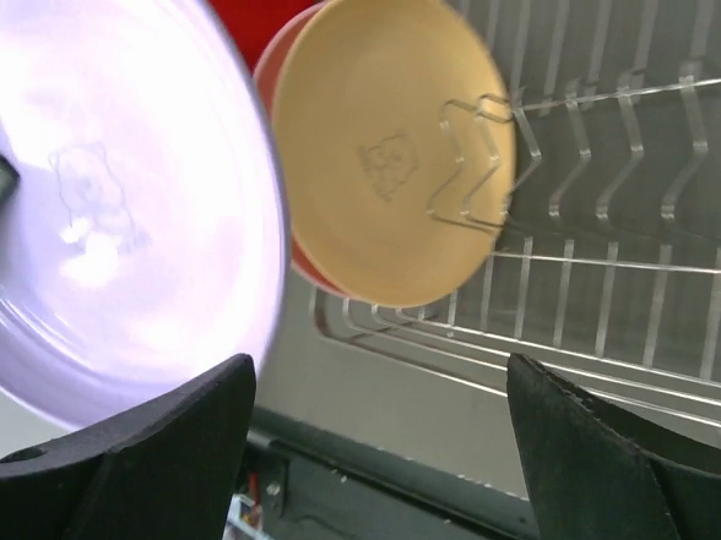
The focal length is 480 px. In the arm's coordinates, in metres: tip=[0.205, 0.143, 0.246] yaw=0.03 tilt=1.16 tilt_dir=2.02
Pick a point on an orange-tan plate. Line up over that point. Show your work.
Orange-tan plate: pixel (372, 72)
Spot straight below the gripper: (622, 359)
Error right in the picture: about -0.098 m
Error up in the picture: about 0.181 m
Picture right, in the arm's axes = (cos(yaw), sin(yaw)) = (cos(0.03), sin(0.03)) = (1.000, 0.030)
Picture up, in the arm's axes = (-sin(yaw), cos(yaw)) = (-0.030, 1.000)
Move = error right * picture right + error up * picture up = -0.098 * (1.000, 0.030) + 0.181 * (-0.030, 1.000) = (-0.103, 0.178) m
New position = tip + move = (0.205, 0.143) + (-0.103, 0.178) = (0.102, 0.321) m
Distance to move = sqrt((-0.103)^2 + 0.178^2) = 0.206 m
Already lined up (within 0.02 m)? 0.206 >= 0.02, so no
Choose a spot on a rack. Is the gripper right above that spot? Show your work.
Rack: pixel (633, 274)
Spot straight below the gripper: (622, 359)
Error right in the picture: about 0.011 m
Error up in the picture: about 0.057 m
Picture right, in the arm's axes = (cos(yaw), sin(yaw)) = (cos(0.03), sin(0.03)) = (1.000, 0.030)
Picture up, in the arm's axes = (-sin(yaw), cos(yaw)) = (-0.030, 1.000)
Move = error right * picture right + error up * picture up = 0.011 * (1.000, 0.030) + 0.057 * (-0.030, 1.000) = (0.009, 0.057) m
New position = tip + move = (0.205, 0.143) + (0.009, 0.057) = (0.214, 0.200) m
Distance to move = sqrt(0.009^2 + 0.057^2) = 0.058 m
Lined up (within 0.02 m)? 0.058 >= 0.02, so no
